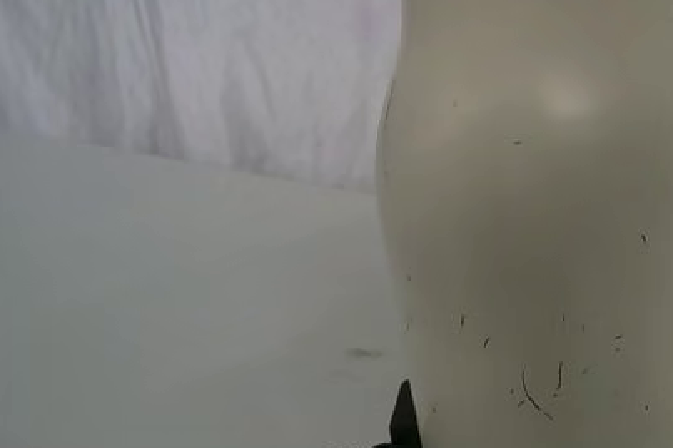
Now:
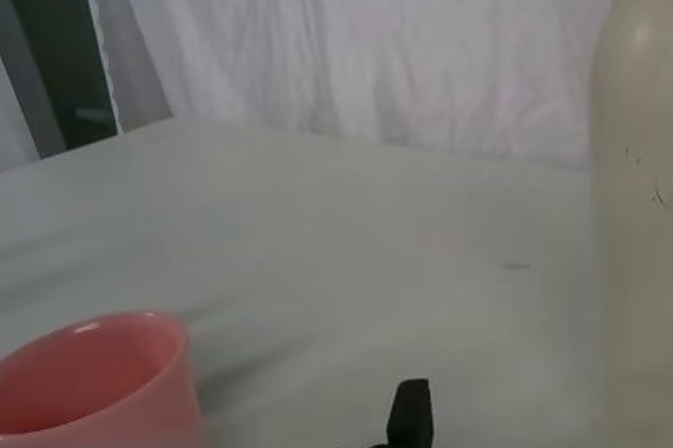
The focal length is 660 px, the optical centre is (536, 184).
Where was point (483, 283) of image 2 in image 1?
[316, 377]
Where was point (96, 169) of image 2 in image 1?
out of view
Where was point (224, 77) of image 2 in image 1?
[42, 79]
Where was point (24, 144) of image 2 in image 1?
out of view
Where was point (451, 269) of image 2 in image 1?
[278, 355]
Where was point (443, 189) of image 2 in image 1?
[290, 232]
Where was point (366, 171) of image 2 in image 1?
[199, 205]
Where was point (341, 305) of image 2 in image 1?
[110, 418]
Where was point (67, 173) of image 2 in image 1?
out of view
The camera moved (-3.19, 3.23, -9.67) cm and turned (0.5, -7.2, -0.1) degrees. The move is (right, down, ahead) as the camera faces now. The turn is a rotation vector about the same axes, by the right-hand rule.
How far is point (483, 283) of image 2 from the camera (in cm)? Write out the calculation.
Same point in image 1: (316, 377)
Lens distortion: small
With the camera's turn undone = (316, 377) rotated by (-0.5, 7.2, 0.1) degrees = (404, 377)
Parallax in y = 377 − 283 = 94 px
Pixels from centre = 377 − 184 = 193 px
Depth = (focal length × move down − pixels from centre × move ahead) / parallax = (660 × 3.23 − 193 × (-9.67)) / 94 = (2131.8 − (-1866.31)) / 94 = 3998.11 / 94 = 42.5 cm
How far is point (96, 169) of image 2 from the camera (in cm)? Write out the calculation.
Same point in image 1: out of view, so can't triangulate
Estimated depth ≈ 69.5 cm
